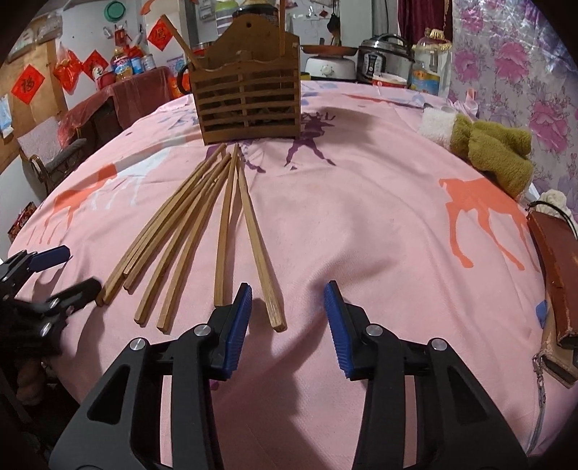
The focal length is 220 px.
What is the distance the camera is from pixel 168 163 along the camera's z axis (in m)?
0.269

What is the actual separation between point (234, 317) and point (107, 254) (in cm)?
16.3

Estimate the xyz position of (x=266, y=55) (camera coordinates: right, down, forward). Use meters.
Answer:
(-0.032, -0.249, 0.241)

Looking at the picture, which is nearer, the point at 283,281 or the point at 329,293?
the point at 329,293

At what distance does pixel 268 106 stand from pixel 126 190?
21.7 cm

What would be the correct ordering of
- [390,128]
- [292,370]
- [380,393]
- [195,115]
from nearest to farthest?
[380,393]
[292,370]
[390,128]
[195,115]

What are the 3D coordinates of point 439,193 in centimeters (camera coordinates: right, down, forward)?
(15.1, -3.8, 18.3)

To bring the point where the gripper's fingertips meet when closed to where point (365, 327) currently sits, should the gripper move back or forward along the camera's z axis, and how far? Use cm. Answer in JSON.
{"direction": "back", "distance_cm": 5.3}

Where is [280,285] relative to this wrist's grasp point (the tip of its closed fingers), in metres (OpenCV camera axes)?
(-0.006, -0.004, 0.002)

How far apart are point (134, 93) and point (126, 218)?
73.49 inches

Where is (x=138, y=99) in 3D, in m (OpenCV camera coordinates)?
(-1.253, -1.099, 1.290)

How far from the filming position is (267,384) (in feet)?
0.297

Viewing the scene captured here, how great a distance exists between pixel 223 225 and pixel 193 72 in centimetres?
22.2

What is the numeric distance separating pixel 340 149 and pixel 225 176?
0.454 feet

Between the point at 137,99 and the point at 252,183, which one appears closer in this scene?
the point at 252,183

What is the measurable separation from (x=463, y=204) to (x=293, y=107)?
0.230 m

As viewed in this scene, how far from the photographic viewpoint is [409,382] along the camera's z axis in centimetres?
8.2

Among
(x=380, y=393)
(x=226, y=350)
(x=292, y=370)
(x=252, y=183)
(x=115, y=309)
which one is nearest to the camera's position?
(x=380, y=393)

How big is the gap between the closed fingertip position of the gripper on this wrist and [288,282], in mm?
6

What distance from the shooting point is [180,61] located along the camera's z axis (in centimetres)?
166.4

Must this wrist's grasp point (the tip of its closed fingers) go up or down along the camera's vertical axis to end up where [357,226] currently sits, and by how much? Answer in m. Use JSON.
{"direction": "up", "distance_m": 0.040}

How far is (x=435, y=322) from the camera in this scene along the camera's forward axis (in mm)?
103

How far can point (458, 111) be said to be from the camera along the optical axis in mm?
442

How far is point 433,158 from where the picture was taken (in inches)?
9.02

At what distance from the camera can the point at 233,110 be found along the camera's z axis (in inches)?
10.15

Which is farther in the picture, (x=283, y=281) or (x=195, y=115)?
(x=195, y=115)

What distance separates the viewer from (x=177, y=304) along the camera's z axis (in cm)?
12.4
